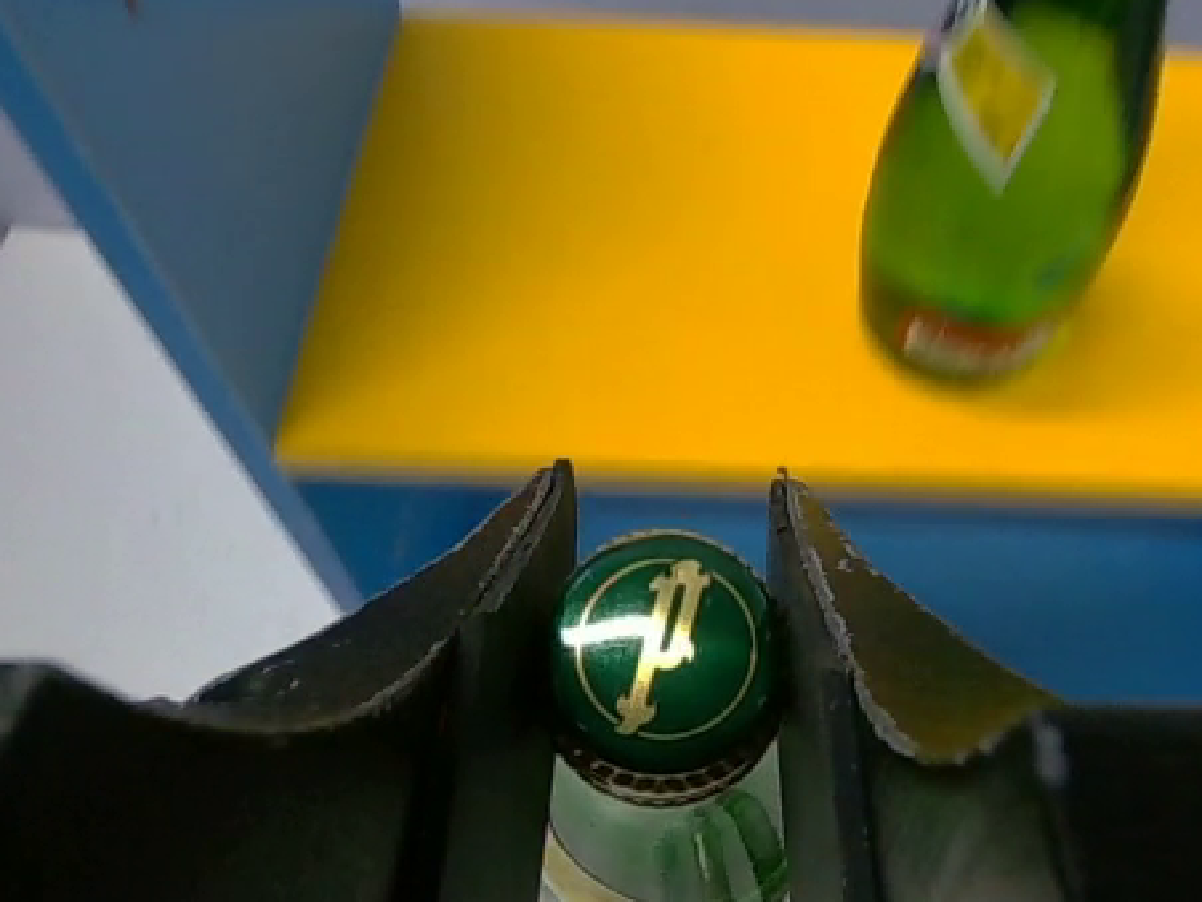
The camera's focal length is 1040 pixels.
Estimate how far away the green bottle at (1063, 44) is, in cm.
23.9
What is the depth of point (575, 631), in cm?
11.1
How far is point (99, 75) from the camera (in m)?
0.205
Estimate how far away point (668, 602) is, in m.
0.114
